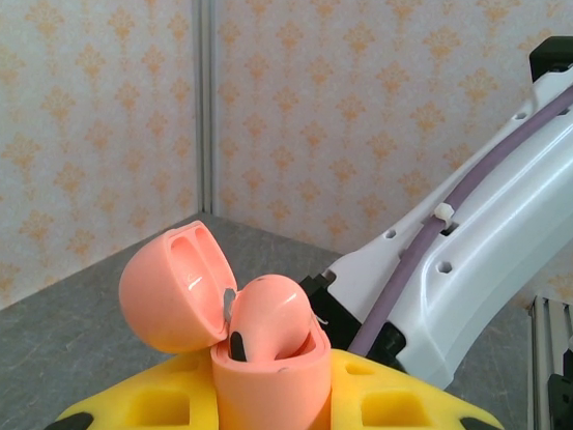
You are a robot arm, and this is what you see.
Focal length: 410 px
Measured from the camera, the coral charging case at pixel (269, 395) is 0.063 m away.
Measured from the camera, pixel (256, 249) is 0.828 m away.
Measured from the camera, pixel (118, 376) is 0.496 m away.
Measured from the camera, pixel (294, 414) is 0.064 m away.
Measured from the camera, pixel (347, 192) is 0.845 m away.
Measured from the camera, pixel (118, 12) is 0.694 m away.
